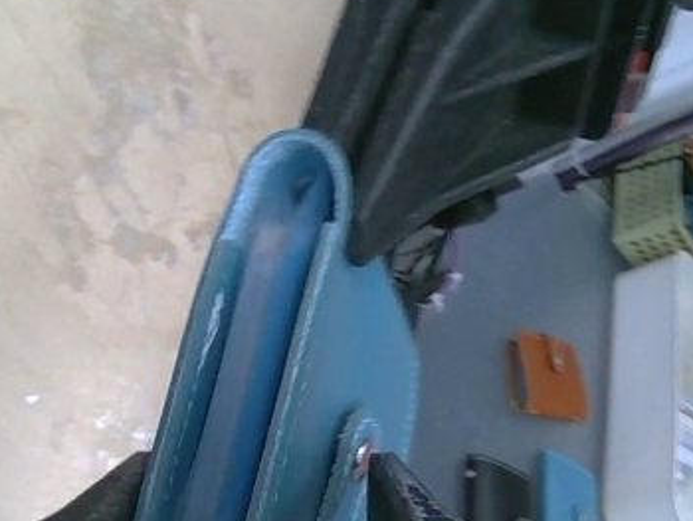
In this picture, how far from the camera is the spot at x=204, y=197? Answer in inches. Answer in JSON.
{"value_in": 21.6}
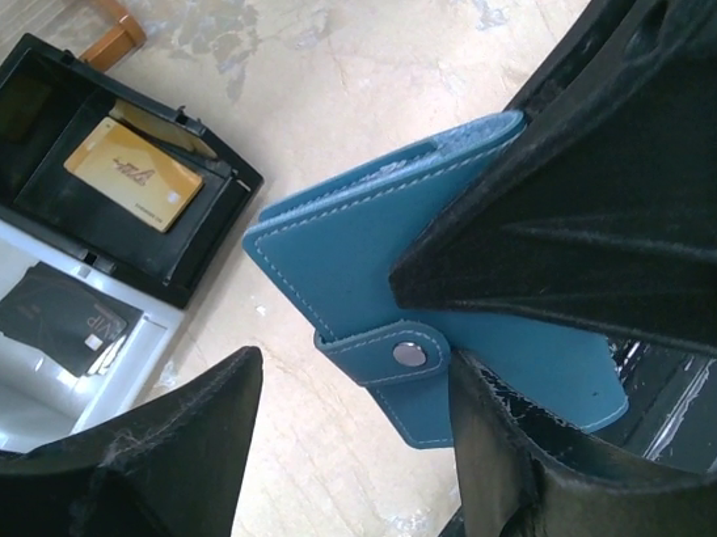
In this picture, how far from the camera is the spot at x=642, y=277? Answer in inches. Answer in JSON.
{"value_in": 4.1}
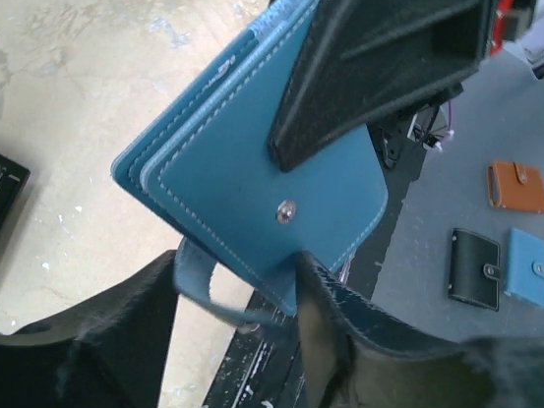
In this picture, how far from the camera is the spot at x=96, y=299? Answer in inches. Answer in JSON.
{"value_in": 3.6}
